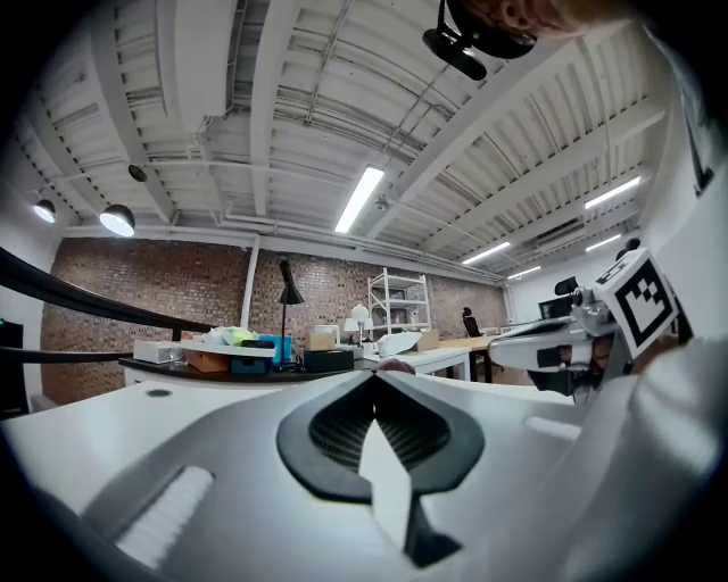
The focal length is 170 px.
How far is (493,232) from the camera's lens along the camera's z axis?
3444 millimetres

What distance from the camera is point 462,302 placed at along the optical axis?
4732 mm

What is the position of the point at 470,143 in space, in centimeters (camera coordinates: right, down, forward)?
(108.7, -152.6, 135.2)

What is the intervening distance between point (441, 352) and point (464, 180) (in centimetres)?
254.5

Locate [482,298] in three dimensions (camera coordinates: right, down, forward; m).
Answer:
(3.979, 0.397, 5.328)

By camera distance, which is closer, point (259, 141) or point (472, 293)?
point (259, 141)

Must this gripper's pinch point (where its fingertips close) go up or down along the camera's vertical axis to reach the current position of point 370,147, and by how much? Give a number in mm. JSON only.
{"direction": "up", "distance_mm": 1716}

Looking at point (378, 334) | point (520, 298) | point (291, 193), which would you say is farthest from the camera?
point (520, 298)

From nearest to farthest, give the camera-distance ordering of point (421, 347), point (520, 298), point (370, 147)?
1. point (421, 347)
2. point (370, 147)
3. point (520, 298)

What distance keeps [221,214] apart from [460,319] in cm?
581.0

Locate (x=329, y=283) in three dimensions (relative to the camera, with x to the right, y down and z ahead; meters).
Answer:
(-0.696, -0.062, 3.053)

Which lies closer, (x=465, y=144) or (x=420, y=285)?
(x=465, y=144)

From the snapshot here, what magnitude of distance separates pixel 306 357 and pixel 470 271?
5.445m

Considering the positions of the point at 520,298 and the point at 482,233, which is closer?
the point at 482,233

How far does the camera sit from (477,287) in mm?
5326

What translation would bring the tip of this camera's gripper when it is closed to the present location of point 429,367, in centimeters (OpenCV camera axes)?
(30.1, 35.4, 68.4)

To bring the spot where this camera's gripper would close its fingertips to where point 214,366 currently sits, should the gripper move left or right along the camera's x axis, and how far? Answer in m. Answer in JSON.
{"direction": "left", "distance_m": 0.592}

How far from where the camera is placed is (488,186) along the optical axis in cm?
220.7

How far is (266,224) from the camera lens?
245.2 centimetres

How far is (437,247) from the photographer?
360.9 centimetres

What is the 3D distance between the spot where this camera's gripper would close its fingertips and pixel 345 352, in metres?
0.675

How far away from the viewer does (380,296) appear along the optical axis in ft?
11.187

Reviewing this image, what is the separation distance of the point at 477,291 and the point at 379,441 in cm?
625.6

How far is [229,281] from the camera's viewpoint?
2.313 metres

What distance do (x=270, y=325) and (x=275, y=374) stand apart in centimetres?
217.7

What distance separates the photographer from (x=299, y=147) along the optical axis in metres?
1.628

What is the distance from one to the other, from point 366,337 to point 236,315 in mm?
2176
